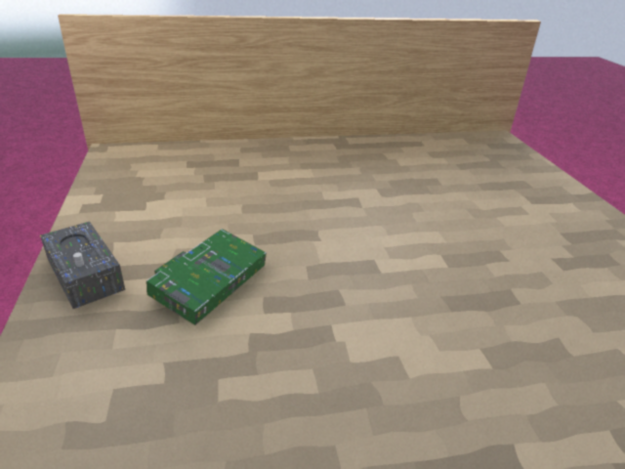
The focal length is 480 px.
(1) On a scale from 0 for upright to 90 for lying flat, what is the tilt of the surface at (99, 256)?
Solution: 90°
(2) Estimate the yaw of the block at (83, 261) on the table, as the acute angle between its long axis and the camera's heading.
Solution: 39°
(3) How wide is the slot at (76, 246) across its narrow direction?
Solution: 38 millimetres
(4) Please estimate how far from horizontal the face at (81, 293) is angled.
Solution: 90°
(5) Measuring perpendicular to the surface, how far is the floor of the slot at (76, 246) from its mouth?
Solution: 5 millimetres
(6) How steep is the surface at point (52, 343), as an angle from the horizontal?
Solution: 0°
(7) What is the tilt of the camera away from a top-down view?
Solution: 57°
